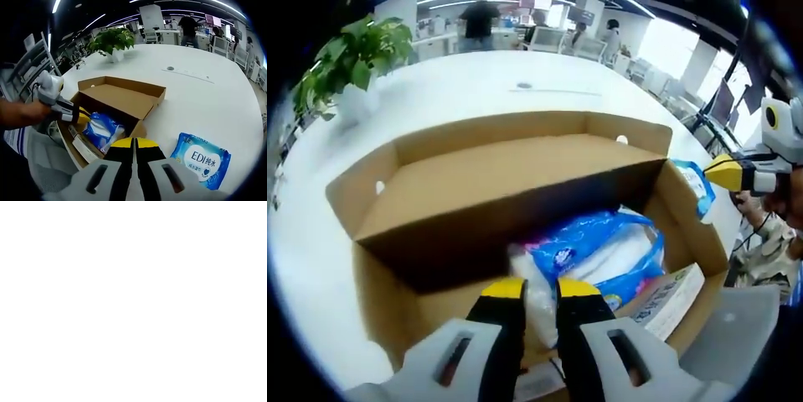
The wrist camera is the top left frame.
<question>Looking at this photo, what's the depth of the white tabletop seen at [200, 96]?
1) 15.0 inches 2) 7.0 inches 3) 10.3 inches</question>
<answer>3)</answer>
<question>Looking at this photo, what's the depth of the lid seen at [125, 94]?
1) 11.7 inches 2) 70.0 inches 3) 21.3 inches 4) 38.6 inches</question>
<answer>1)</answer>
<question>Looking at this photo, what's the depth of the pack seen at [102, 127]?
1) 8.8 inches 2) 5.0 inches 3) 15.5 inches</question>
<answer>1)</answer>
<question>Looking at this photo, what's the depth of the box seen at [137, 125]?
1) 6.2 inches 2) 11.1 inches</question>
<answer>1)</answer>
